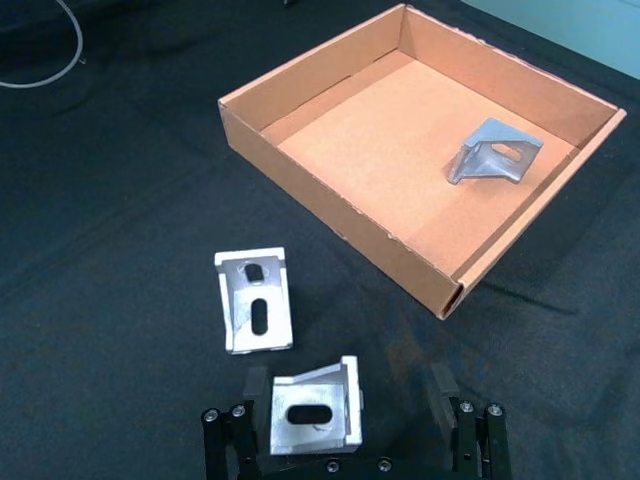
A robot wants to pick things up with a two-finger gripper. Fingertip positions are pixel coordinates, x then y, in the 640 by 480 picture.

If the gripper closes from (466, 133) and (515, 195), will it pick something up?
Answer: Yes

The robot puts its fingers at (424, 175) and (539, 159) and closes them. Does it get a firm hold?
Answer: Yes

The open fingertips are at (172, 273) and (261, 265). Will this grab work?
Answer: No

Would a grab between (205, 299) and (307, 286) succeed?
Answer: Yes

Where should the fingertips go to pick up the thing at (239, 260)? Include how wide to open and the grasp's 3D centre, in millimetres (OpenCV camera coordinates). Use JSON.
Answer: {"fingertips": [[205, 311], [309, 300]], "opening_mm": 57, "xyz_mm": [-34, 36, 216]}

